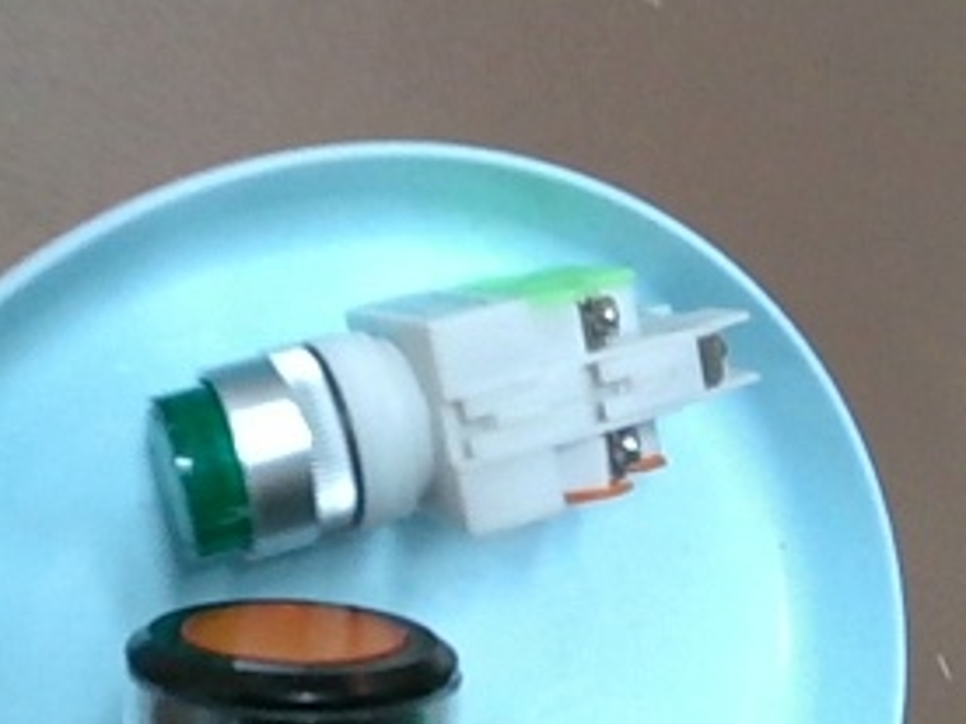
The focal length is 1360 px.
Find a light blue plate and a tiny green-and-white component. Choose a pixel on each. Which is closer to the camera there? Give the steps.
Light blue plate: at (691, 645), depth ≈ 23.6 cm
Tiny green-and-white component: at (495, 407), depth ≈ 18.4 cm
Compare the depths: 18.4 < 23.6
Answer: tiny green-and-white component
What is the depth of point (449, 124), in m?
0.21
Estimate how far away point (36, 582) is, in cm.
19.6
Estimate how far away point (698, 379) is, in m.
0.19
